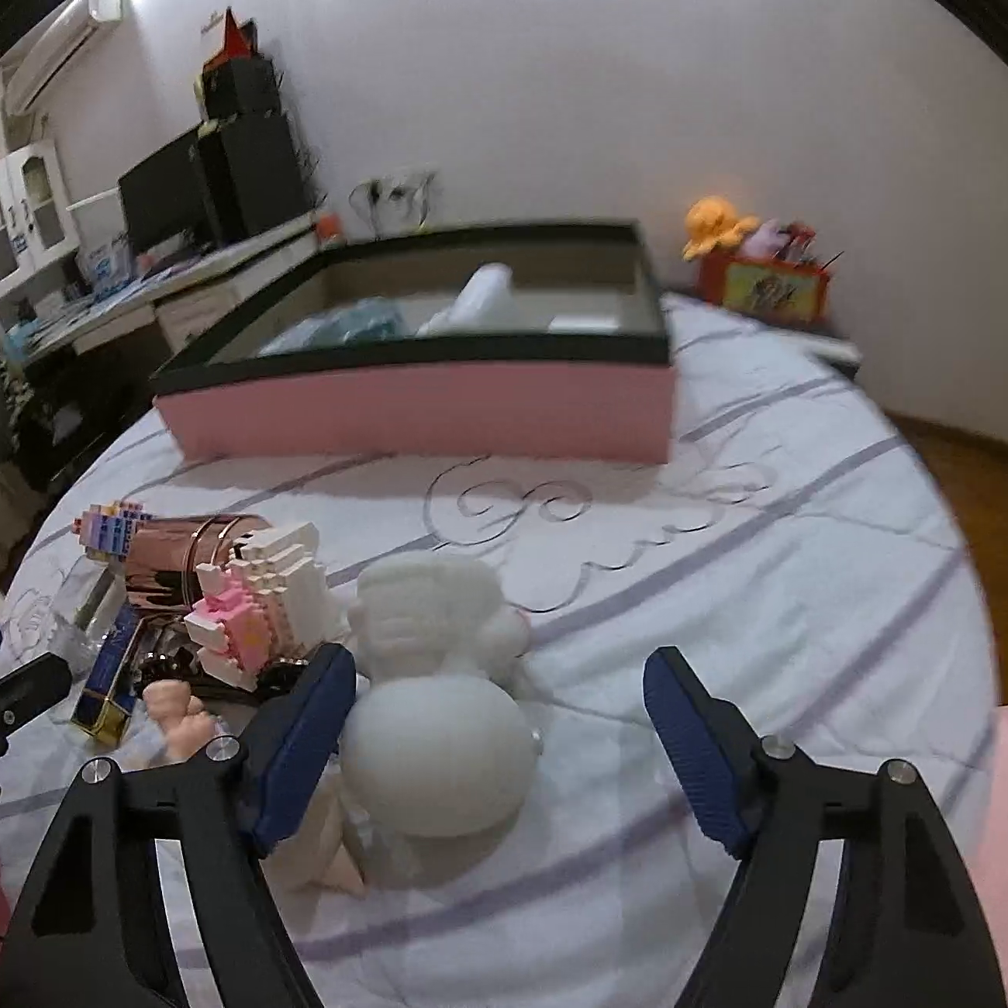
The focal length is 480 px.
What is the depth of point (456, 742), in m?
0.090
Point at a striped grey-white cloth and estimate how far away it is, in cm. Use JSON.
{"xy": [792, 547], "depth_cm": 15.0}
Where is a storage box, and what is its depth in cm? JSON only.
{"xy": [581, 390], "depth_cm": 17.5}
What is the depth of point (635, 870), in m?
0.091
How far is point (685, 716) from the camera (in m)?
0.084
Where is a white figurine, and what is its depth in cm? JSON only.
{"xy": [426, 614], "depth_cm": 11.0}
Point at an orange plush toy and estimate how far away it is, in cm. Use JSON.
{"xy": [715, 226], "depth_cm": 88.3}
